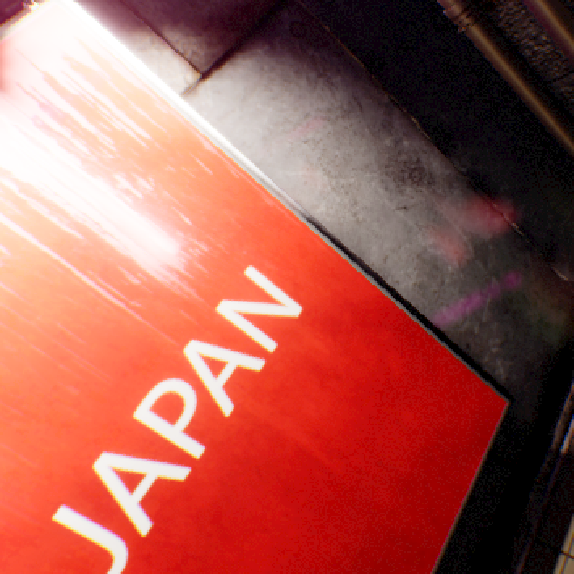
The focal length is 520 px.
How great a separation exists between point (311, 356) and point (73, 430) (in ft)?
4.61

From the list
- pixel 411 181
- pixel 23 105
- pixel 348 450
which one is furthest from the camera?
pixel 411 181

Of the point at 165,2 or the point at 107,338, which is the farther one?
the point at 165,2

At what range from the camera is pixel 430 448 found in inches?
156

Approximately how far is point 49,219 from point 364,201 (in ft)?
8.24

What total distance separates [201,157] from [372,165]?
6.01 ft

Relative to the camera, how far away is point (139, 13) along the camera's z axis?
385 centimetres

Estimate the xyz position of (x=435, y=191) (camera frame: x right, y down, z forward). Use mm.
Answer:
(1474, -948, 4841)

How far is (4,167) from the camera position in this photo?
9.85ft

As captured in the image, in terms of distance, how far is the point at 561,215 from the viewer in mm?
5465

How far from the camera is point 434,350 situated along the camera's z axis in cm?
399

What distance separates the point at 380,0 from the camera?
464cm

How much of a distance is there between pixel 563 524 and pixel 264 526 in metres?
2.96

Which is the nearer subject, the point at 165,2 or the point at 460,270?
the point at 165,2

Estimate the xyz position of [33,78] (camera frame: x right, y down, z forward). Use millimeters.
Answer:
(-1405, -1202, 3039)

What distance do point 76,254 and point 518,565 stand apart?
181 inches

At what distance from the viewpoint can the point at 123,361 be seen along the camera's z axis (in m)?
3.22

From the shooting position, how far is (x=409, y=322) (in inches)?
154

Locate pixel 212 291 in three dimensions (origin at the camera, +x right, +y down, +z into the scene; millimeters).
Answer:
(-434, 0, 3395)

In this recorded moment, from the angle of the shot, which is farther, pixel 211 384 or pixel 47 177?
pixel 211 384

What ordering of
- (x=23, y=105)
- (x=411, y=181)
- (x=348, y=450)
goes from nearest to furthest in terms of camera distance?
(x=23, y=105) < (x=348, y=450) < (x=411, y=181)

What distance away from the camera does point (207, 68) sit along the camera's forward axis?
4.02 meters

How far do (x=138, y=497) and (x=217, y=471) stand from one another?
44 cm
